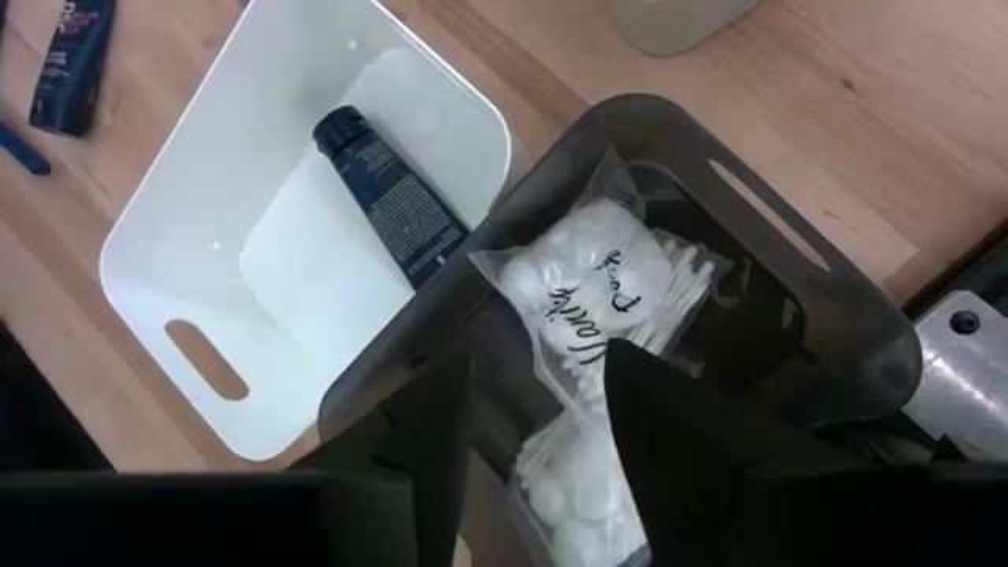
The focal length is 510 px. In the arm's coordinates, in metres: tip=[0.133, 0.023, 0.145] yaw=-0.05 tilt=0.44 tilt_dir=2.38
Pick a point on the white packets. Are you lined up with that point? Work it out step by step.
White packets: at (607, 300)
Spot straight below the gripper: (608, 312)
Gap right in the picture ≈ 0.000 m
Gap up in the picture ≈ 0.005 m
Picture right, in the arm's axes = (cos(yaw), sin(yaw)) = (cos(-0.05), sin(-0.05)) = (0.999, -0.050)
Picture up, in the arm's axes = (-sin(yaw), cos(yaw)) = (0.050, 0.999)
Move = gap right · picture right + gap up · picture up = 0.000 · (0.999, -0.050) + 0.005 · (0.050, 0.999) = (0.000, 0.005) m
New position = tip + move = (0.133, 0.023) + (0.000, 0.005) = (0.133, 0.028) m
Length of the move = √(0.000² + 0.005²) = 0.005 m
Lined up (within 0.02 m)? 0.005 < 0.02, so yes
